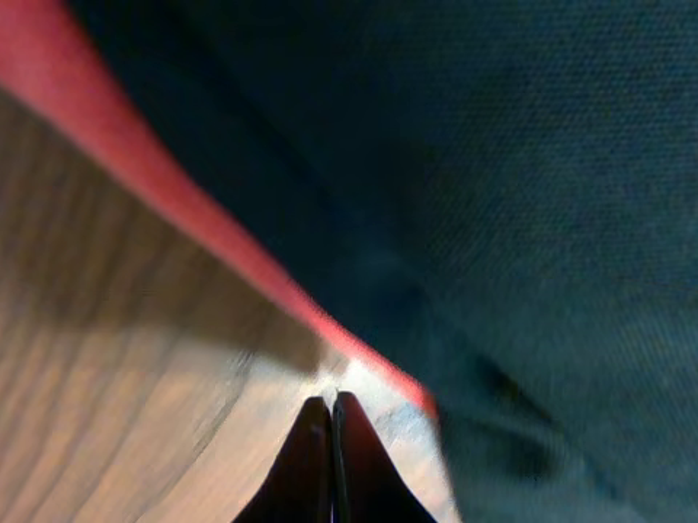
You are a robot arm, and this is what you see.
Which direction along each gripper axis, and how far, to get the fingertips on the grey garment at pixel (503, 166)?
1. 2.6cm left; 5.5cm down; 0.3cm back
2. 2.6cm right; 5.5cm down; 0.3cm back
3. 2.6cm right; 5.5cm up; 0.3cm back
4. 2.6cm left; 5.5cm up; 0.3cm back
3
